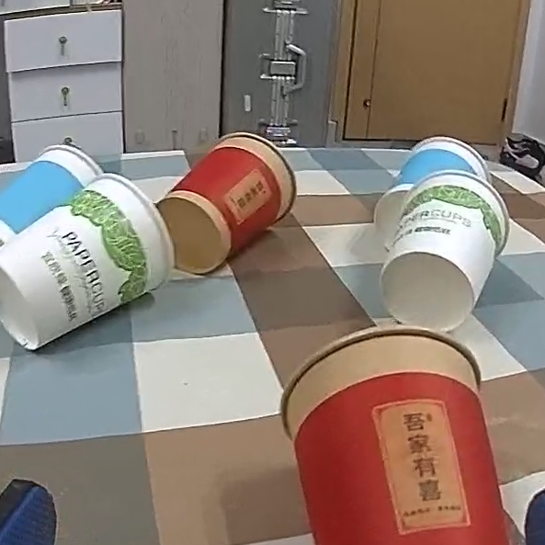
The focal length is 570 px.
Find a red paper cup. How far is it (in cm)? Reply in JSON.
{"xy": [382, 414], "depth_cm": 15.8}
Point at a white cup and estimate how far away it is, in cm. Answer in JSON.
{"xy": [96, 253], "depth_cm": 26.4}
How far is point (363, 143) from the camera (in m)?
2.351
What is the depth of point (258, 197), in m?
0.347
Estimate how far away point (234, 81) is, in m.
1.593
